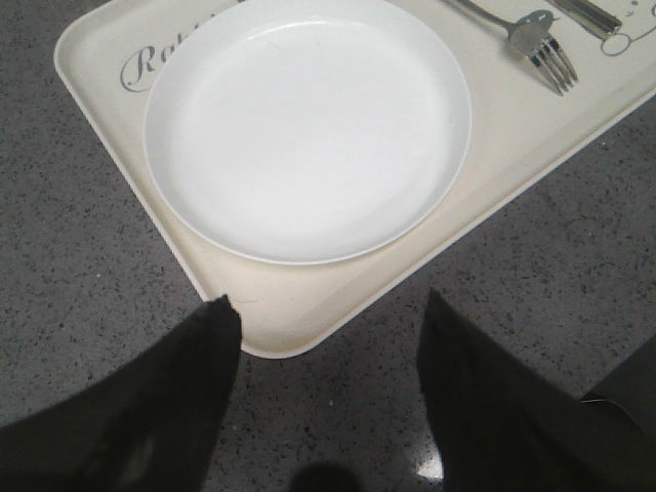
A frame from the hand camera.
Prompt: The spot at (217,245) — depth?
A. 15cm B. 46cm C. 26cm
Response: C. 26cm

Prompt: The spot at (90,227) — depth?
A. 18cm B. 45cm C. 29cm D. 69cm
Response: C. 29cm

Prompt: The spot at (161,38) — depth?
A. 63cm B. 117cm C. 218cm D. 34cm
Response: D. 34cm

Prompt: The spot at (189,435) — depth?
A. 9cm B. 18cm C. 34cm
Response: A. 9cm

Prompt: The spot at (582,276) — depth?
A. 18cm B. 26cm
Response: B. 26cm

